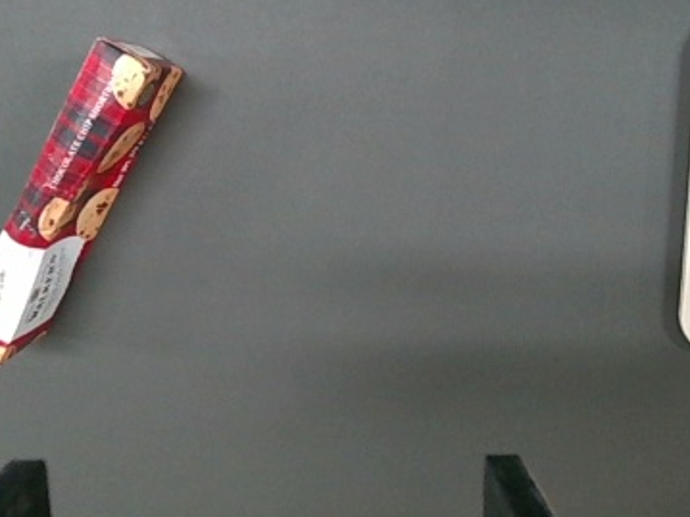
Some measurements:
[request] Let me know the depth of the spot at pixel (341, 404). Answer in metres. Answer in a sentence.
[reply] From the lens, the spot at pixel (341, 404) is about 0.574 m away.
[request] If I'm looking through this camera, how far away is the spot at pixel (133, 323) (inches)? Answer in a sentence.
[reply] The spot at pixel (133, 323) is at a depth of 21.7 in.
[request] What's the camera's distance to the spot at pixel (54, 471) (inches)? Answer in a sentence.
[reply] From where the picture was taken, the spot at pixel (54, 471) is about 23.8 in away.
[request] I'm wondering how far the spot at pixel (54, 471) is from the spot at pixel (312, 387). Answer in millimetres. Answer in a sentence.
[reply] The actual distance between the spot at pixel (312, 387) and the spot at pixel (54, 471) is close to 227 mm.
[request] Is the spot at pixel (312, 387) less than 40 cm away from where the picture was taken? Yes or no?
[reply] No.
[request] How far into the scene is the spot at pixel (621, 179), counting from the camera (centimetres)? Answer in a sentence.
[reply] Looking through the camera, the spot at pixel (621, 179) is about 54.6 cm away.
